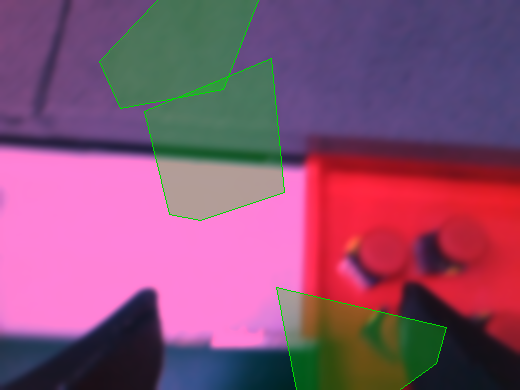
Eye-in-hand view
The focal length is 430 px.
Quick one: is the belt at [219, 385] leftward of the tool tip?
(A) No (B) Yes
(B) Yes
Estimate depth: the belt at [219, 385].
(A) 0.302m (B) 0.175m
(A) 0.302m
